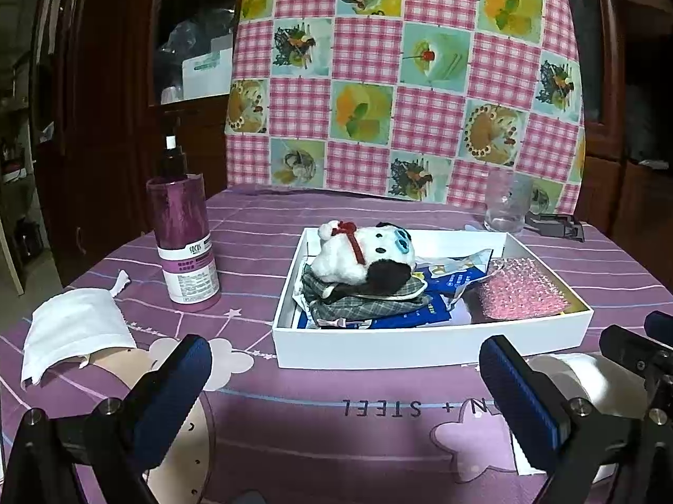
Suppose the camera faces due south. Is the black-and-white plush toy on the east or west side of the purple spray bottle at pixel 185,243?
a: east b: west
b: west
In the camera image, which way does the gripper travel when it goes straight from the black-and-white plush toy over to the purple spray bottle at pixel 185,243: left or right?
a: left b: right
a: left
Want the white cloth pouch farther from the image centre? Push it from which side, right or left?
a: right b: left
a: right
If the camera pans steadily, which direction, left or right, makes the white cloth pouch drop out of view soonest?
a: left b: right
b: right
